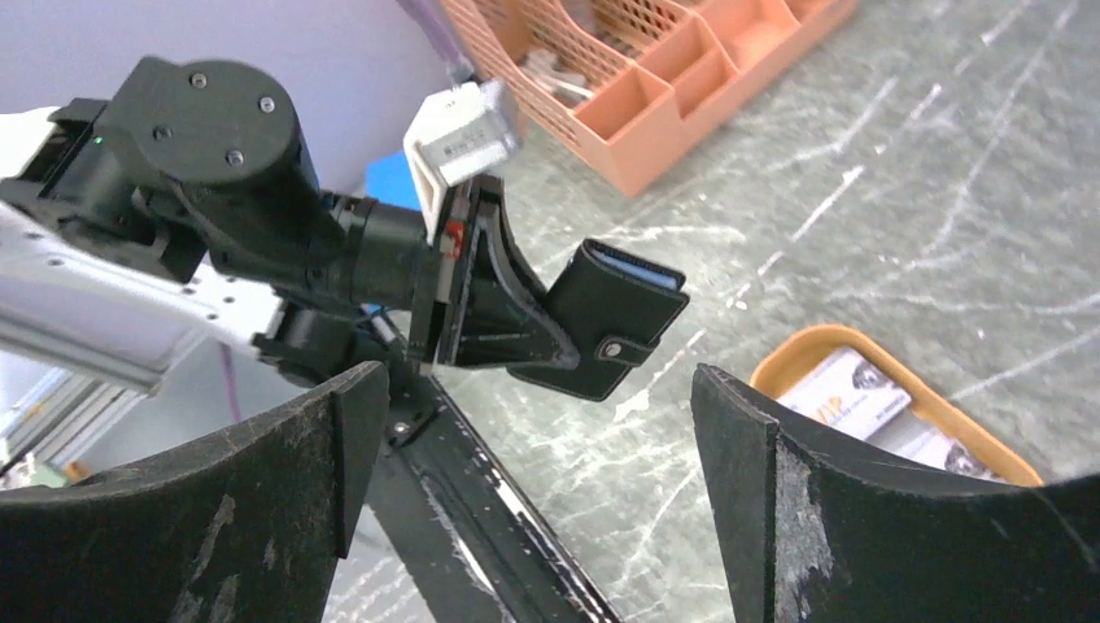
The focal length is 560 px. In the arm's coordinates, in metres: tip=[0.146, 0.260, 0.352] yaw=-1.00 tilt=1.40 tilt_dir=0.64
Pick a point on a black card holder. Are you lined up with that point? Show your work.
Black card holder: pixel (616, 299)
Where the gripper would land if lowered straight down: (707, 540)
Offset right in the image ≈ -0.014 m
Offset up in the image ≈ 0.108 m
Image right, in the arm's axes = (cos(yaw), sin(yaw)) = (cos(-1.00), sin(-1.00)) = (0.540, -0.841)
Image up, in the arm's axes = (-sin(yaw), cos(yaw)) = (0.841, 0.540)
Move = offset right × image right + offset up × image up = -0.014 × (0.540, -0.841) + 0.108 × (0.841, 0.540) = (0.083, 0.070) m
Goal = tip + move = (0.146, 0.260) + (0.083, 0.070) = (0.229, 0.330) m
Length of the move = √(0.083² + 0.070²) = 0.109 m
Lined up (within 0.02 m)? 0.109 ≥ 0.02, so no
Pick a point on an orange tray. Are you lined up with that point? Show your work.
Orange tray: pixel (811, 344)
Where the gripper would land if lowered straight down: (707, 540)
Offset right in the image ≈ 0.099 m
Offset up in the image ≈ 0.134 m
Image right, in the arm's axes = (cos(yaw), sin(yaw)) = (cos(-1.00), sin(-1.00)) = (0.540, -0.841)
Image up, in the arm's axes = (-sin(yaw), cos(yaw)) = (0.841, 0.540)
Move = offset right × image right + offset up × image up = 0.099 × (0.540, -0.841) + 0.134 × (0.841, 0.540) = (0.166, -0.011) m
Goal = tip + move = (0.146, 0.260) + (0.166, -0.011) = (0.312, 0.249) m
Length of the move = √(0.166² + (-0.011)²) = 0.166 m
Lined up (within 0.02 m)? 0.166 ≥ 0.02, so no
